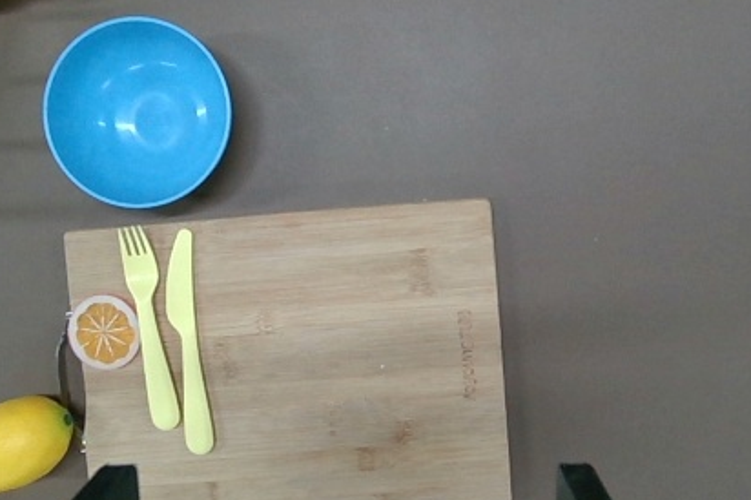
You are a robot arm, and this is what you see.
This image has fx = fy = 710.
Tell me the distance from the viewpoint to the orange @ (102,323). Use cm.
54.0 centimetres
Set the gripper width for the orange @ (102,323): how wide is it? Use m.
0.056 metres
